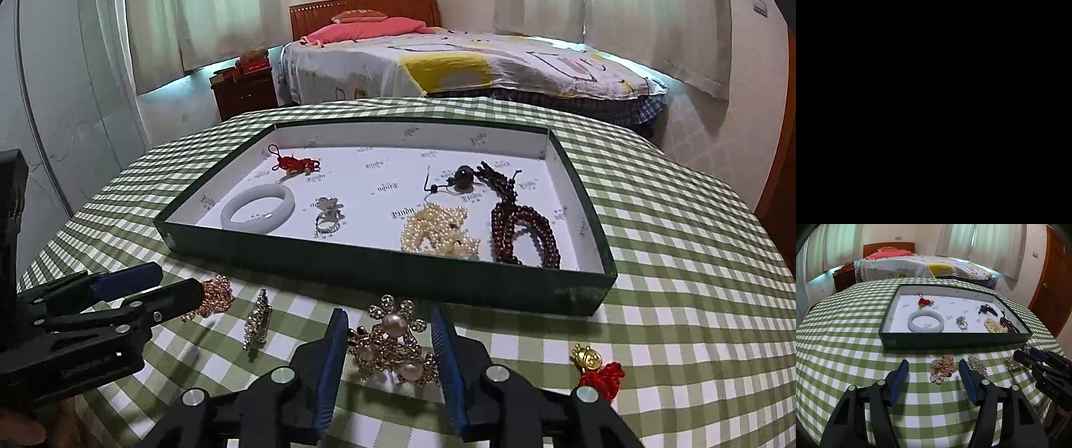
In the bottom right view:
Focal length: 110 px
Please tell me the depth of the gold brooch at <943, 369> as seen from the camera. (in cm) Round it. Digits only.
14

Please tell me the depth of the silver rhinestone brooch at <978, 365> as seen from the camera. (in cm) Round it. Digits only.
14

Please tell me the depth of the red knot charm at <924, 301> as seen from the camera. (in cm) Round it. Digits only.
25

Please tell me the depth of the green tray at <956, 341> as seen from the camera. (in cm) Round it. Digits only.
15

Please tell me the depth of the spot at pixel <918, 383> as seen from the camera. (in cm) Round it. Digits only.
12

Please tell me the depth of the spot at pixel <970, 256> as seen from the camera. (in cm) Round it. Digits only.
142

